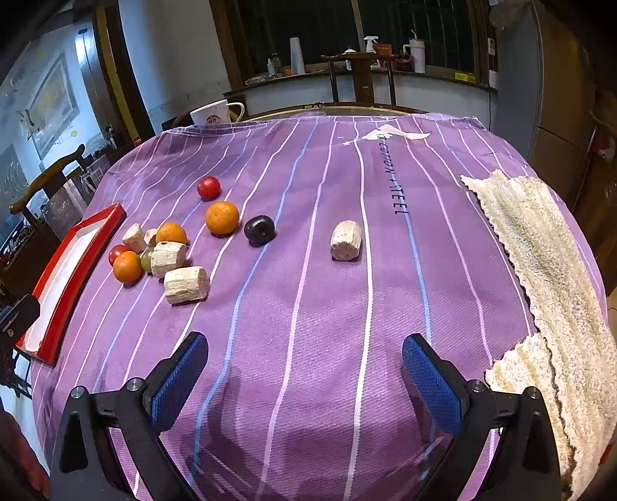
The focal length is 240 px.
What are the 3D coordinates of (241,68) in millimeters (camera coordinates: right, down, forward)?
(-448, -1399, 1192)

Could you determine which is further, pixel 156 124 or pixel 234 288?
pixel 156 124

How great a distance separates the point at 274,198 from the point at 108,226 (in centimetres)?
29.3

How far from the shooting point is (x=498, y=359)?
4.24 inches

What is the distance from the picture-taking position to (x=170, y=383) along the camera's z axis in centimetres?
6.8

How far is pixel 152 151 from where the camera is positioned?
0.471m

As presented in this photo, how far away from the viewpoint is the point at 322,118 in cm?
47.9

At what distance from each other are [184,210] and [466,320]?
0.344 m

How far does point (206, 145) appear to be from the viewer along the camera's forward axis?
498 millimetres

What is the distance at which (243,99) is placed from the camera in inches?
53.18

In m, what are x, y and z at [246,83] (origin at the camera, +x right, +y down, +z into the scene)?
(-0.413, -1.288, 1.269)

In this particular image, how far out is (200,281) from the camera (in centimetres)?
17.7

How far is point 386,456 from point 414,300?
10.5 cm

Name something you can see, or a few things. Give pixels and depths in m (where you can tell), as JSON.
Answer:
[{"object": "dark plum", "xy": [259, 231], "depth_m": 0.207}, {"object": "cream knitted cloth", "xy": [540, 251]}, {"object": "white mug", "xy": [211, 112], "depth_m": 0.457}, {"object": "empty red-rimmed white tray", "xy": [58, 320]}]

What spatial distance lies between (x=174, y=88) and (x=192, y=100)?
218mm

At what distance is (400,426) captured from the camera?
10.1 cm

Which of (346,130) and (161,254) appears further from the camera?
(346,130)

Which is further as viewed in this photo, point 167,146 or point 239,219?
point 167,146
